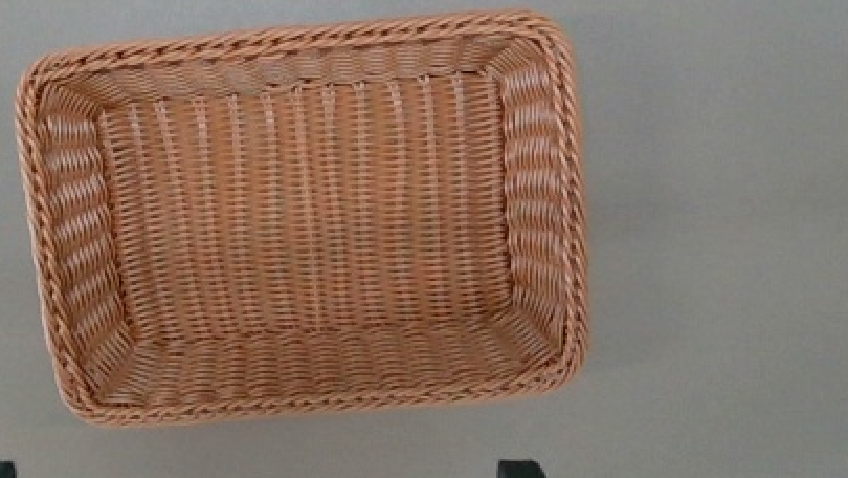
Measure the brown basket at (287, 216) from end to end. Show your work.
Actual size ≈ 33.6 cm
Edge pixels: (34, 241), (581, 198)
Size in pixels = √((581 - 34)² + (241 - 198)²) = 549 px
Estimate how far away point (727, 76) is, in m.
0.54
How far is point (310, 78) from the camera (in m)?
0.53
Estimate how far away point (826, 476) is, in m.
0.57
